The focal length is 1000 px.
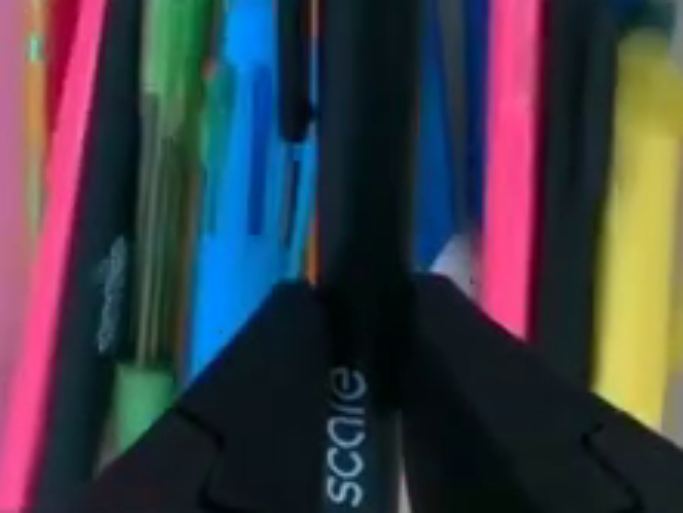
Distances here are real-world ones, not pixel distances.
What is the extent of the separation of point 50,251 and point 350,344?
0.09 meters

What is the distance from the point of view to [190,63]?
0.15 metres

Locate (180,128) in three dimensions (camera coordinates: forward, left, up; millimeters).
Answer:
(154, 25, 20)

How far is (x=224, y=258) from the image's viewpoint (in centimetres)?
15.7

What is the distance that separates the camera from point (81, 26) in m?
0.16

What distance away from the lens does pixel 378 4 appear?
9.1 cm

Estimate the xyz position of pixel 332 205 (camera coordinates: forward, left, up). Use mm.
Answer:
(98, 1, 5)

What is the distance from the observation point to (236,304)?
160 millimetres

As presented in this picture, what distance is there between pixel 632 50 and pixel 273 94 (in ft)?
0.17

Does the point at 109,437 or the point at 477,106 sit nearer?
the point at 477,106

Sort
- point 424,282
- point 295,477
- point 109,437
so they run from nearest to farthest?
point 295,477 < point 424,282 < point 109,437

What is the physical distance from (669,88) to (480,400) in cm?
8.5

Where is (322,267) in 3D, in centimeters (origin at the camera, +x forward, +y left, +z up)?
(9.9, 0.2, -0.1)

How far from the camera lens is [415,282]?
0.10 m

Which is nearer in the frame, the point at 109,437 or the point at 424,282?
the point at 424,282

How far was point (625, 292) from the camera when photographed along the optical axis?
155 millimetres

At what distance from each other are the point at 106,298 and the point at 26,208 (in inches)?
0.95

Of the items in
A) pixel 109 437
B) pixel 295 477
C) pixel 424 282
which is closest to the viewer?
pixel 295 477

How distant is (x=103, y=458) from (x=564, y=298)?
85mm

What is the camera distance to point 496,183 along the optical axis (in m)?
0.15

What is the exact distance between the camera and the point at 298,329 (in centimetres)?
9.2

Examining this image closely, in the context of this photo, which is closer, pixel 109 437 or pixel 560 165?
pixel 560 165
